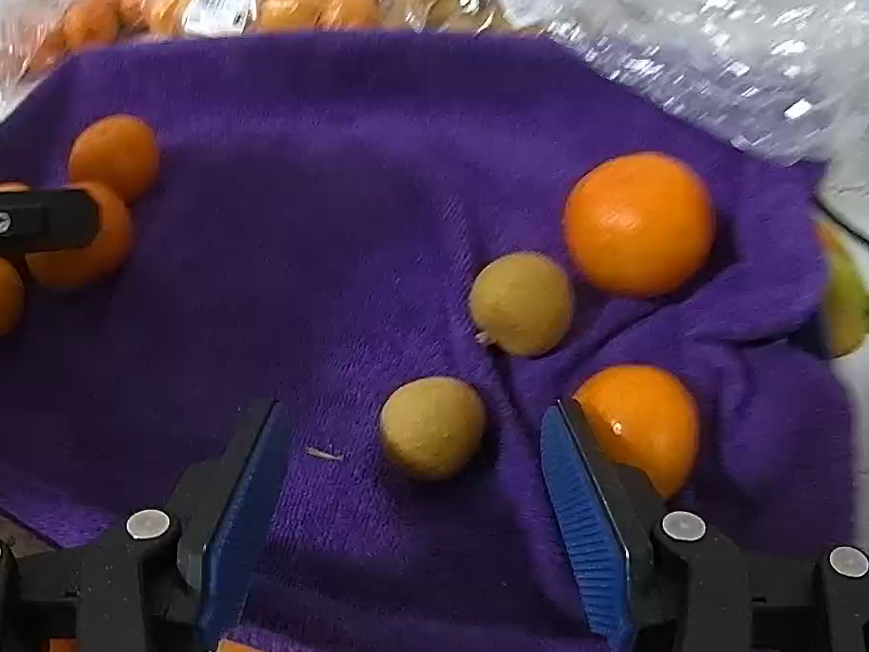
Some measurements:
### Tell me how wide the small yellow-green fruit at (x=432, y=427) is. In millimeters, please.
About 25 mm

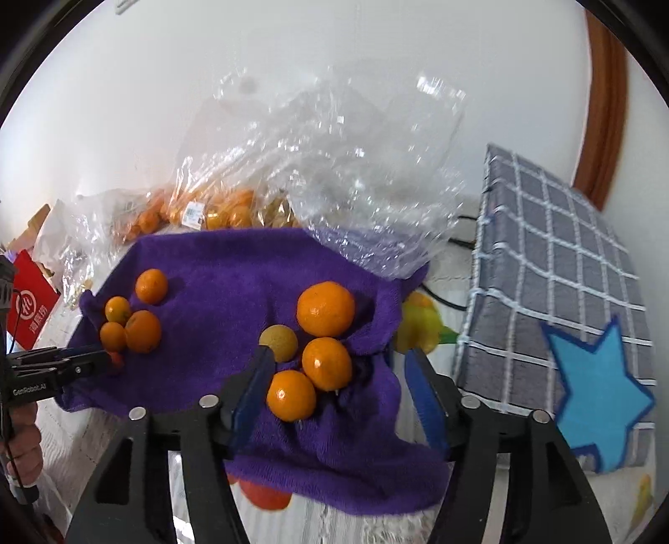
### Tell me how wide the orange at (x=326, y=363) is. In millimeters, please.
About 32 mm

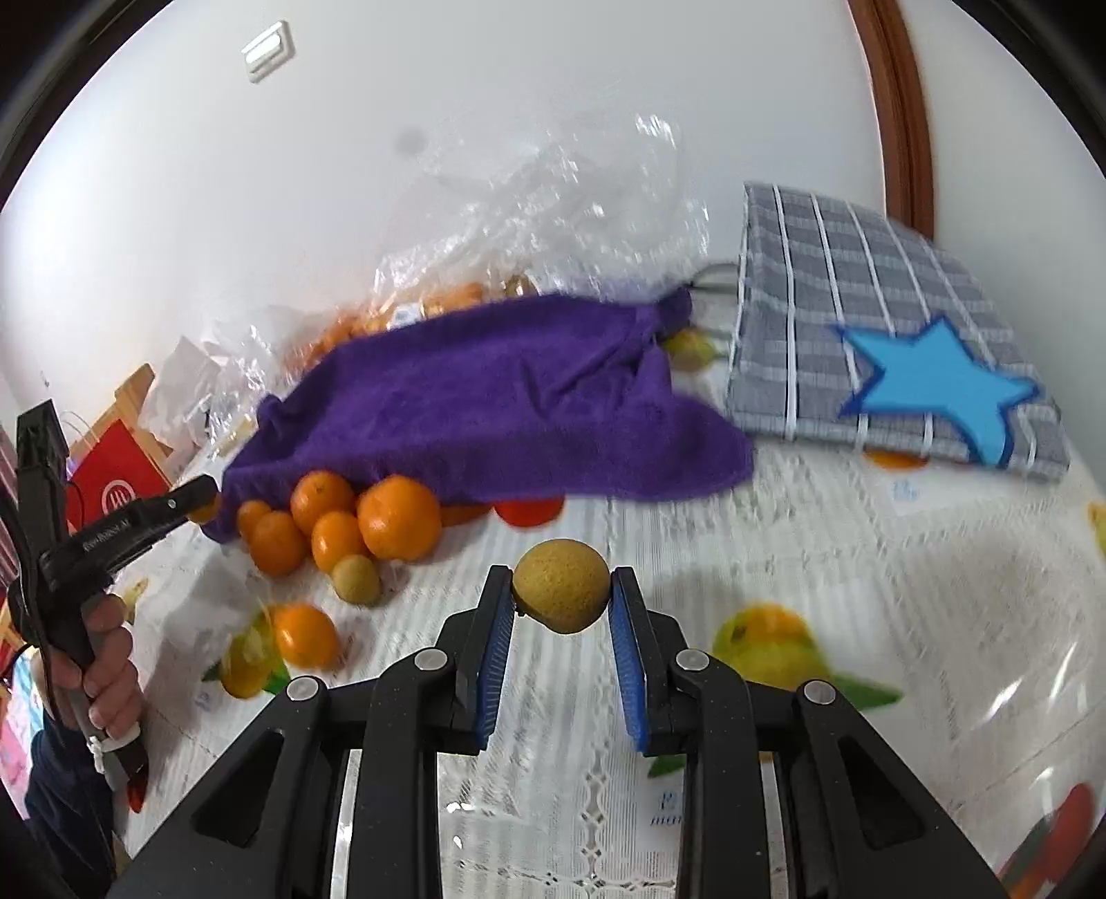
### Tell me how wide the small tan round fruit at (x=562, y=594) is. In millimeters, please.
About 27 mm

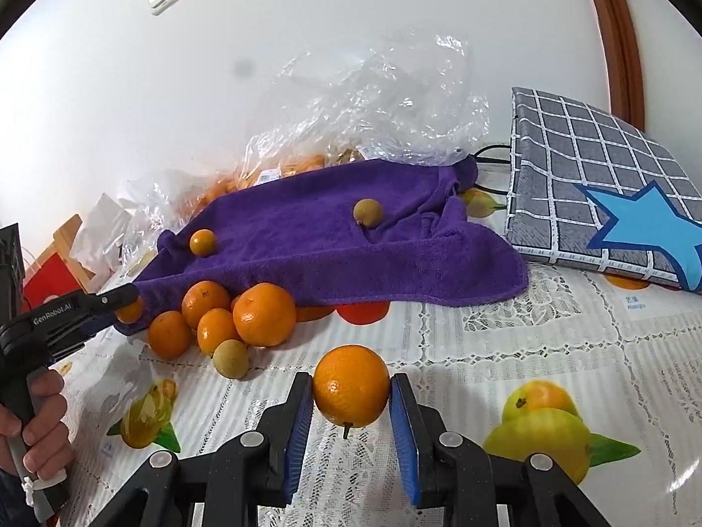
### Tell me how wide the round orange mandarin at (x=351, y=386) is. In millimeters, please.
About 30 mm

